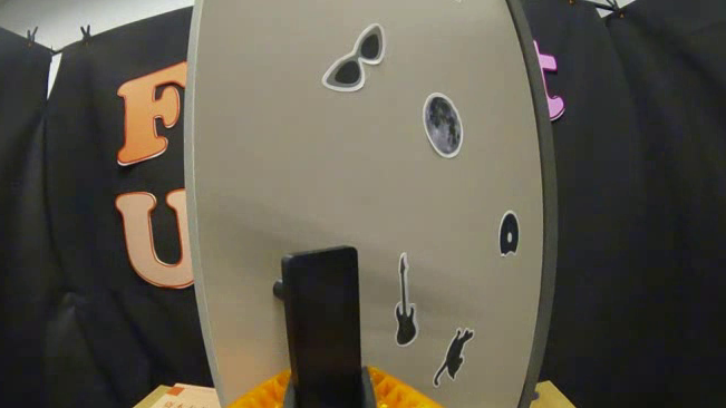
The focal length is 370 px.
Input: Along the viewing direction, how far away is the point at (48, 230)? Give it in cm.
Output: About 76.1 centimeters
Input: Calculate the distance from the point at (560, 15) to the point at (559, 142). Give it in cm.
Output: About 48.8 centimeters
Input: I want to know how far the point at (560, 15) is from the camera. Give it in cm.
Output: About 84.9 centimeters
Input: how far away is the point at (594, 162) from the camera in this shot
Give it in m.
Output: About 0.830 meters
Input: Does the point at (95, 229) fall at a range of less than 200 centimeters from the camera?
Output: Yes
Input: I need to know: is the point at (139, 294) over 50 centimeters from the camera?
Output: Yes
